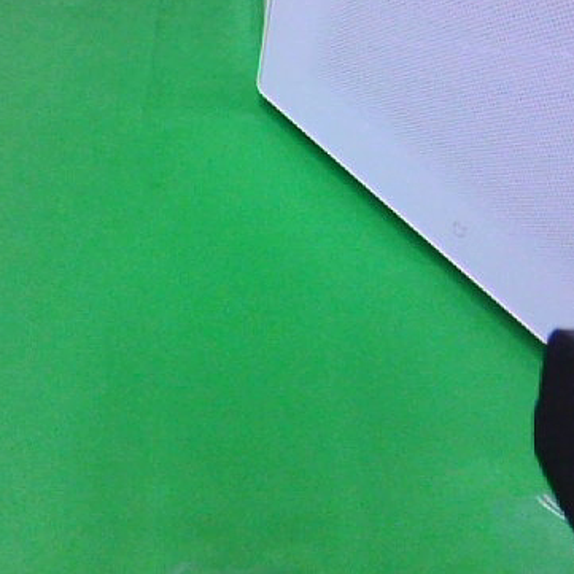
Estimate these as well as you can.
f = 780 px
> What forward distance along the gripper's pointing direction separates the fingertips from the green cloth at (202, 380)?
24.2 centimetres
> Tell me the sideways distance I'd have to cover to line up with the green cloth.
Left by 0.9 centimetres
